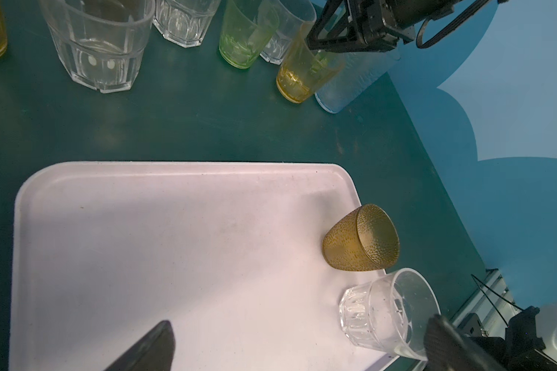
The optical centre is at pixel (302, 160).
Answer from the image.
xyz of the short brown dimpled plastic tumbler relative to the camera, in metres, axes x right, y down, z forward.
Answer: (0.069, 0.062, 0.276)
